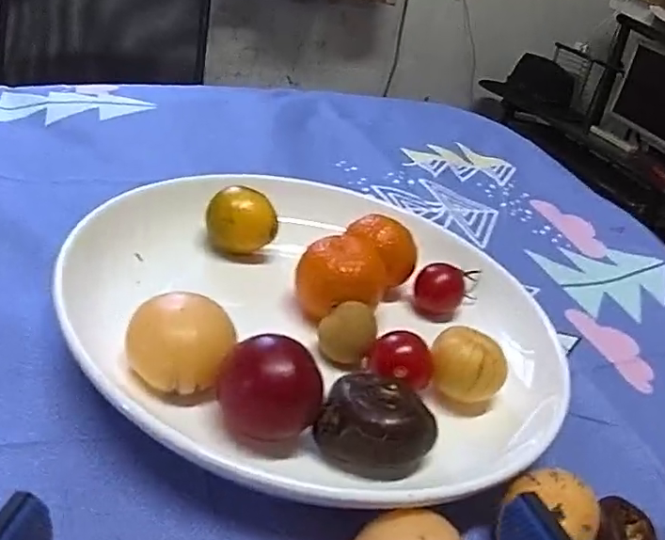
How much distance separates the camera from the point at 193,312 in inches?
8.87

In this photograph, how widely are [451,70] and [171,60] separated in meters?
0.88

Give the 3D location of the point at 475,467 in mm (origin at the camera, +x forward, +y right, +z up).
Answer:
(224, 60, -80)

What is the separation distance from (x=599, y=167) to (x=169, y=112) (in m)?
1.23

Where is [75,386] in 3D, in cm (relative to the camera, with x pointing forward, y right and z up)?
(22.3, -10.8, -4.8)

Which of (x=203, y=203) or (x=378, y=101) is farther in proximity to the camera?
(x=378, y=101)

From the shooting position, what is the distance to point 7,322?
245 mm

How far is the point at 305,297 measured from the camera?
29.0 centimetres

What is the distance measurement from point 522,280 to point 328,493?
285mm

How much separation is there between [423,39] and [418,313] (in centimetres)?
141.8

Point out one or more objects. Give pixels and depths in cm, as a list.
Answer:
- white plate (122, 262): 29.1 cm
- red plum (270, 386): 19.9 cm
- dark mangosteen (374, 427): 20.6 cm
- black chair (104, 22): 100.4 cm

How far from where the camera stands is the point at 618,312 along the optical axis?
0.41 m

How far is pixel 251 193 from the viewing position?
0.33m

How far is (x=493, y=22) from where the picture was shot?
1.61 m

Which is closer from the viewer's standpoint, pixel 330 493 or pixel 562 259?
pixel 330 493

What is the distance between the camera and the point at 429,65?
160.0 centimetres

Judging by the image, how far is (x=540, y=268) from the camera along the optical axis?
0.44 metres
